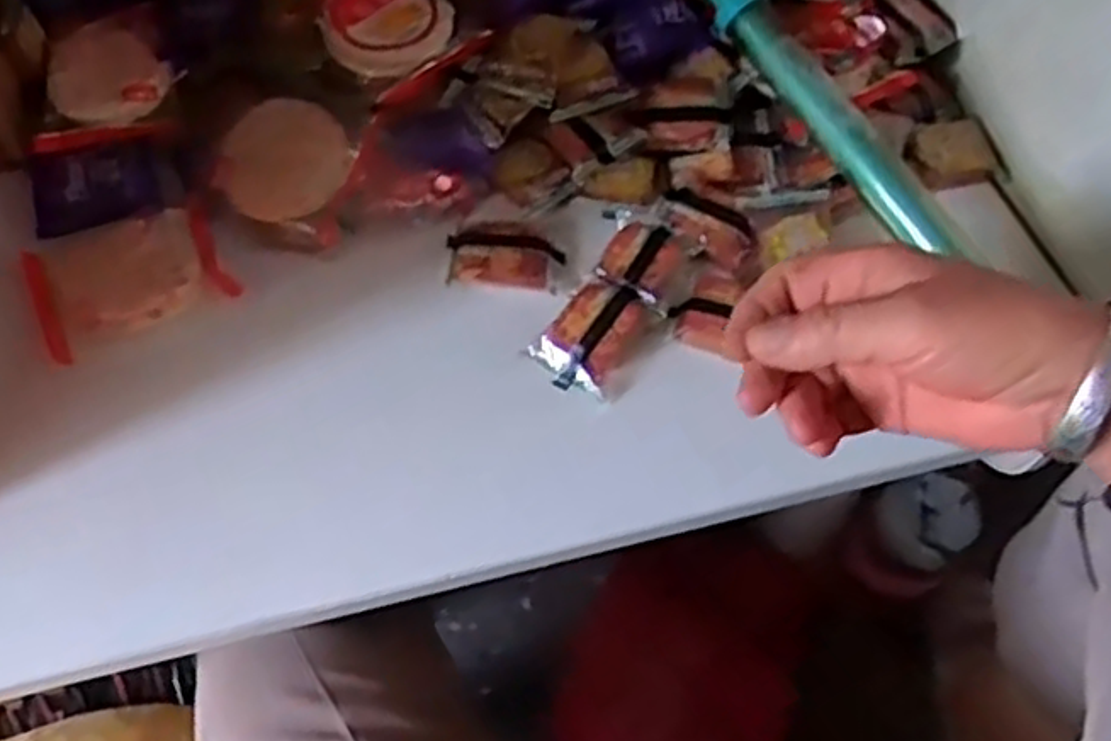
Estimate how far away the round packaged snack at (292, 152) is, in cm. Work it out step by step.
Endpoints: (216, 159), (355, 158)
Physical size ≈ 8.4 cm
Size in the image = √((355 - 216)² + (159 - 158)²) = 139 px
Focal length ≈ 990 px
Distance = focal length · physical size / size in the image = 990 · 8.4 / 139 = 59.8 cm
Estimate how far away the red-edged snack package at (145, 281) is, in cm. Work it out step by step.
Endpoints: (33, 313), (213, 240)
Physical size ≈ 11.6 cm
Size in the image = √((213 - 33)² + (313 - 240)²) = 194 px
Distance = focal length · physical size / size in the image = 990 · 11.6 / 194 = 59.2 cm
